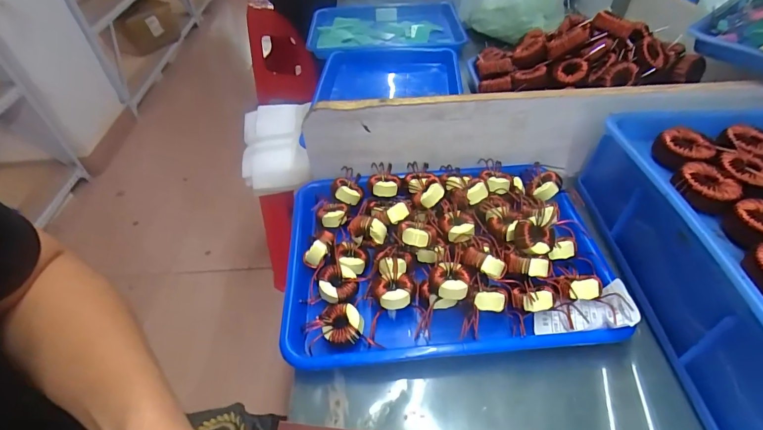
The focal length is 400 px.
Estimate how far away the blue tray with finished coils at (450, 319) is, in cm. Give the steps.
Opposite edges: (283, 304), (614, 272)
True span ≈ 37.1 cm
Apparent span = √((614 − 283)² + (304 − 272)²) = 333 px
Distance = focal length × true span ÷ apparent span = 400 × 37.1 ÷ 333 = 44.6 cm
